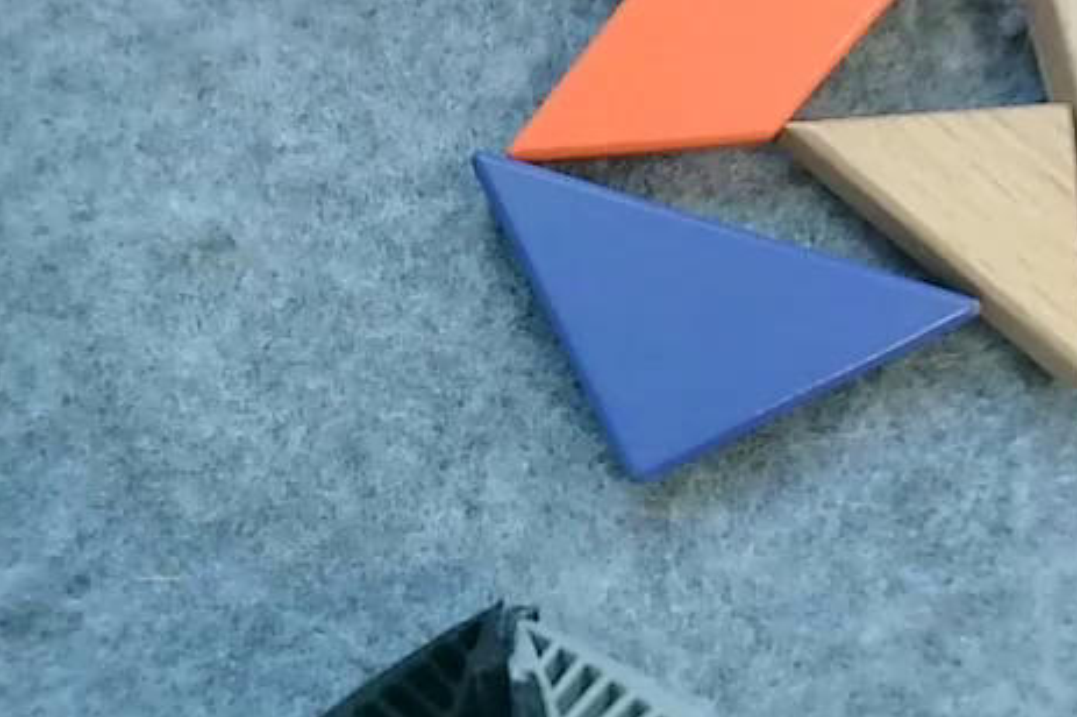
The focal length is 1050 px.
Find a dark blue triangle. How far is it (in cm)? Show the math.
Position in the image: (699, 320)
Edges: (653, 475), (728, 226)
Span in the image = √((728 − 653)² + (475 − 226)²) = 260 px
Actual span ≈ 3.1 cm
Distance from the camera = focal length × actual span ÷ span in the image = 1050 × 3.1 ÷ 260 = 12.5 cm
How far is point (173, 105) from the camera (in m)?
0.146
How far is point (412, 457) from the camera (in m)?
0.138
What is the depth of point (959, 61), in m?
0.135
